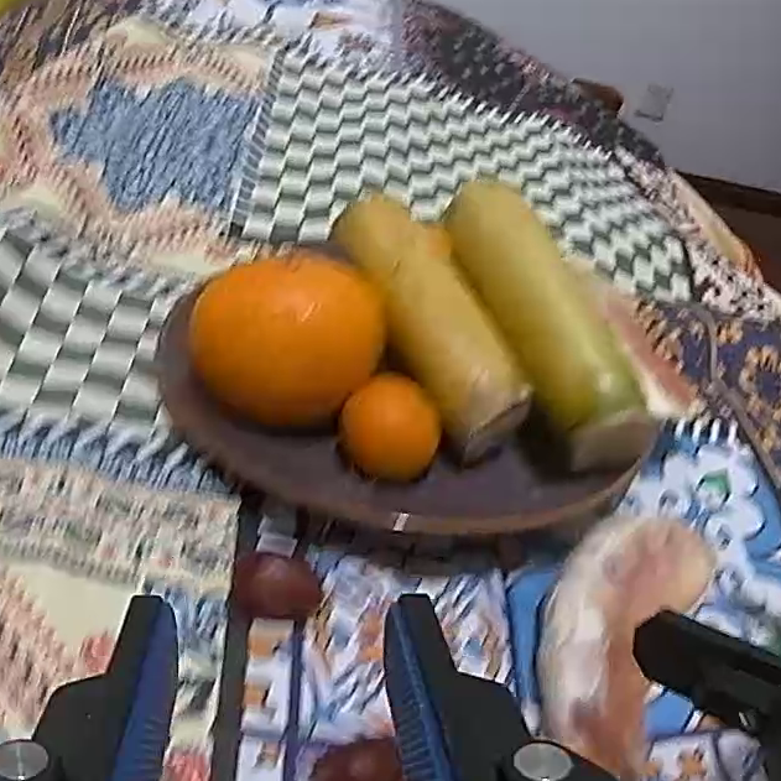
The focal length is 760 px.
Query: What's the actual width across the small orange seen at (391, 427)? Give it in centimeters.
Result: 3.5 centimeters.
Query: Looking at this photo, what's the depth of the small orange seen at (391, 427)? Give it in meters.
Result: 0.238 meters.
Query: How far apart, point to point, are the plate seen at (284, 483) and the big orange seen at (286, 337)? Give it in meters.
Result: 0.047 meters.
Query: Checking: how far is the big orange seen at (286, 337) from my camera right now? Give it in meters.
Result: 0.243 meters.
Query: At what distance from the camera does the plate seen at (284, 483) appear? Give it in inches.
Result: 9.1 inches.
